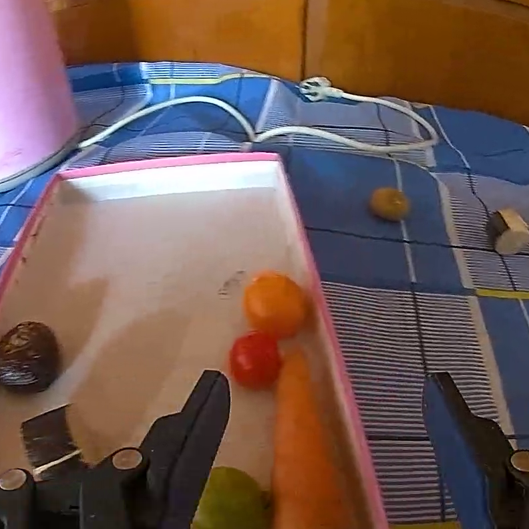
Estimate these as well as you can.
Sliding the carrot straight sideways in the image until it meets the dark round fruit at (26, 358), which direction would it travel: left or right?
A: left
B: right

A: left

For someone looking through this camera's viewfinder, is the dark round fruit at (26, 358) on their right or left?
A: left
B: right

A: left

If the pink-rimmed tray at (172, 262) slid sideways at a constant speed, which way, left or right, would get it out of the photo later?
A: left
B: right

B: right

